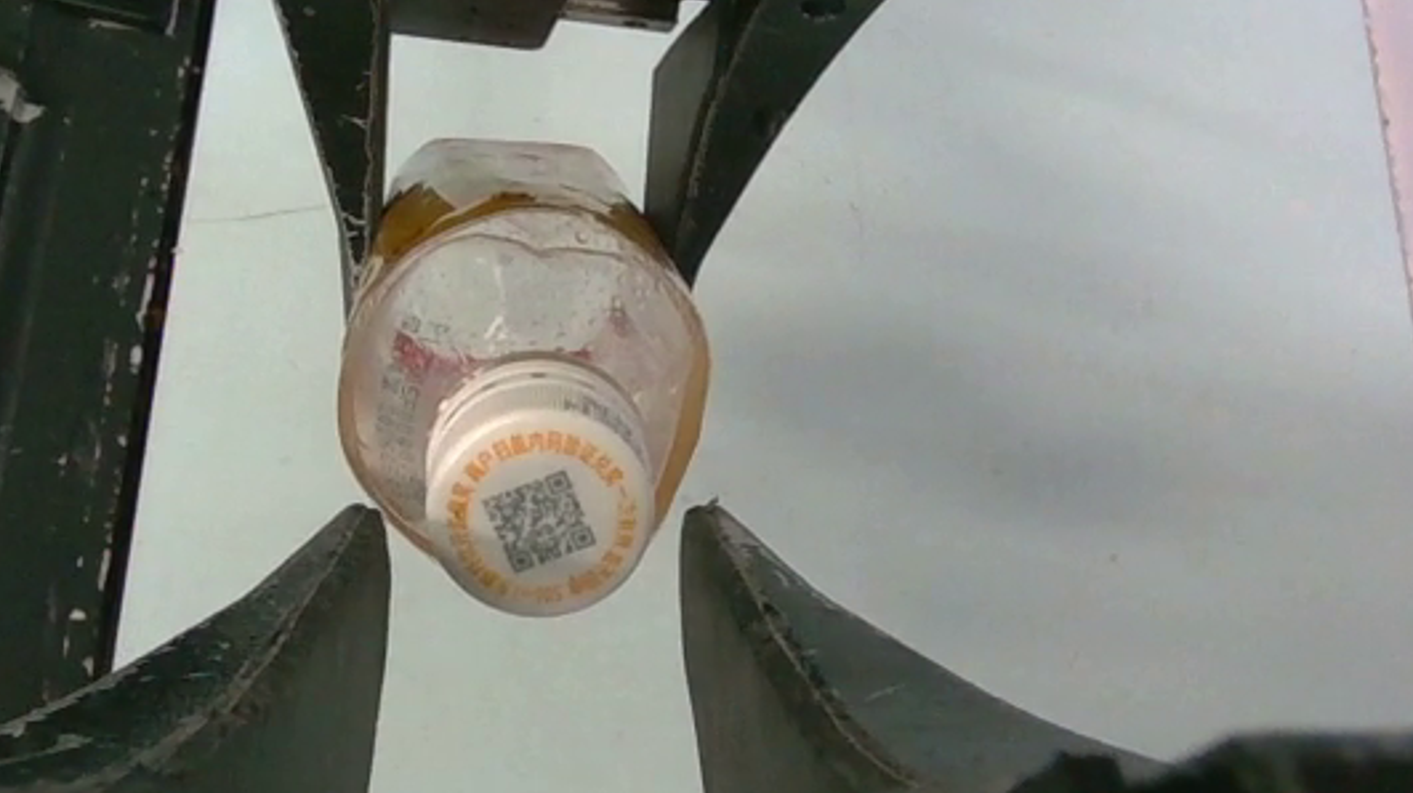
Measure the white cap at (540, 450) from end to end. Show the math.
True span ≈ 3.4 cm
Edge pixels: (540, 357), (540, 613)
Span in pixels = 613 - 357 = 256 px
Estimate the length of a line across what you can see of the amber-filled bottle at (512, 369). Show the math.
True span ≈ 5.7 cm
Edge pixels: (352, 319), (697, 428)
Span in pixels = sqrt((697 - 352)^2 + (428 - 319)^2) = 362 px
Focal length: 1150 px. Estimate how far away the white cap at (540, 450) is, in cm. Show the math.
Depth = focal length * true span / span in pixels = 1150 * 3.4 / 256 = 15.3 cm
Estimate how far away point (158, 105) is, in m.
0.449
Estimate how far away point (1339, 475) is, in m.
0.629
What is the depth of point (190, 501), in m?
0.420
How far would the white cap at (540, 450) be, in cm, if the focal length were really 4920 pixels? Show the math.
Depth = focal length * true span / span in pixels = 4920 * 3.4 / 256 = 65.3 cm
